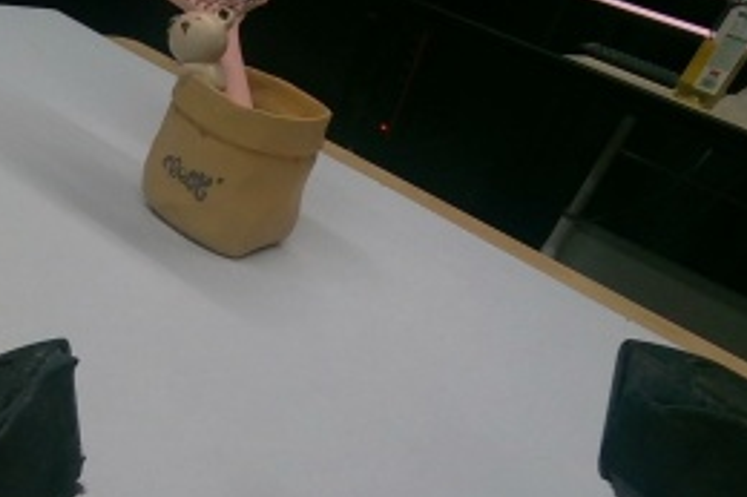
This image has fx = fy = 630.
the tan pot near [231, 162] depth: 29.4 cm
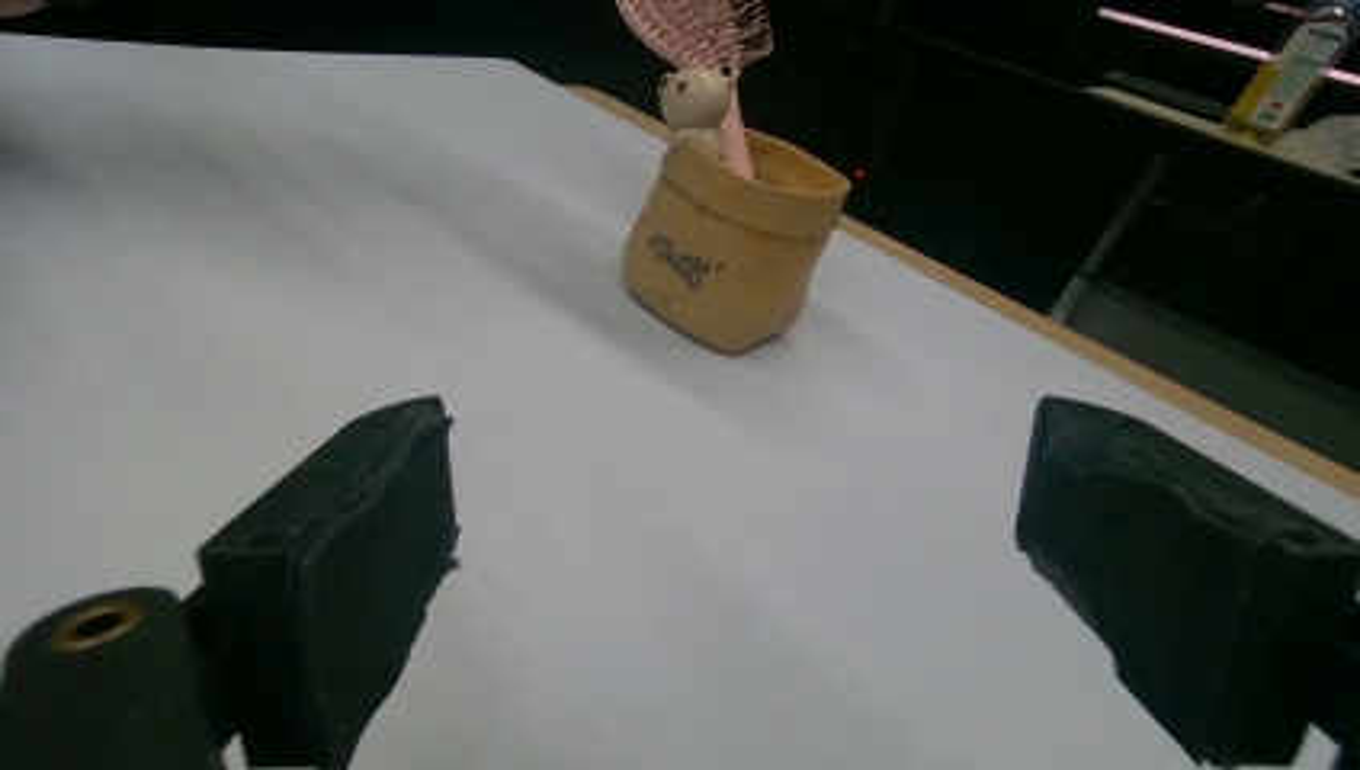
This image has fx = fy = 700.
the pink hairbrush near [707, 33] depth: 29.7 cm
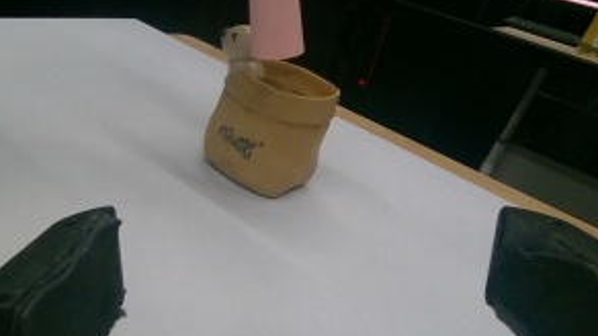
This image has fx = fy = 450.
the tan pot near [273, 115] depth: 28.4 cm
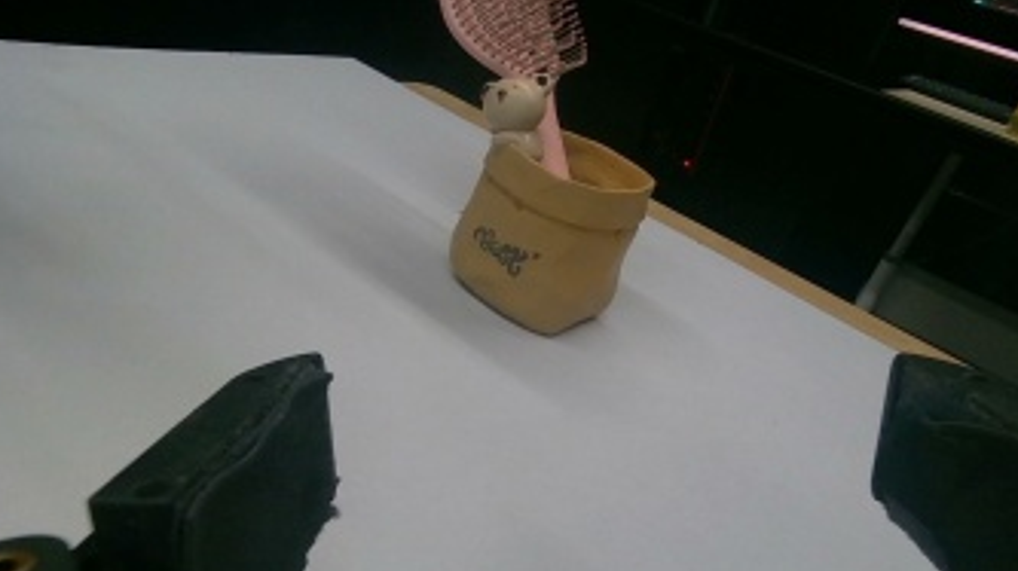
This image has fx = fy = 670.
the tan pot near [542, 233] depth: 29.2 cm
